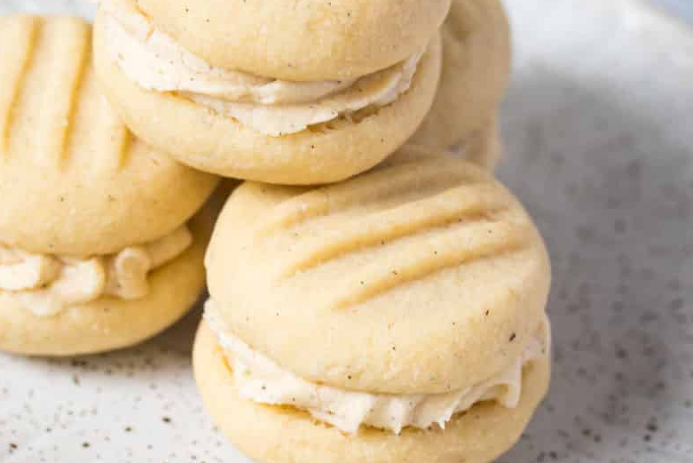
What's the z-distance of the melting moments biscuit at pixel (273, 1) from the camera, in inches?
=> about 12.7 inches
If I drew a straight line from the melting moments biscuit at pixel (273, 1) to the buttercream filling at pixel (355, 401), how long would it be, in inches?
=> about 2.0 inches
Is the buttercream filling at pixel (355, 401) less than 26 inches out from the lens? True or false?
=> true
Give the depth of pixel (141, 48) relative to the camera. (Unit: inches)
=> about 13.3 inches
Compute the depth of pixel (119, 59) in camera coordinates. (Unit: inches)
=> about 13.4 inches
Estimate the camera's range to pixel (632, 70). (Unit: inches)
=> about 16.0 inches
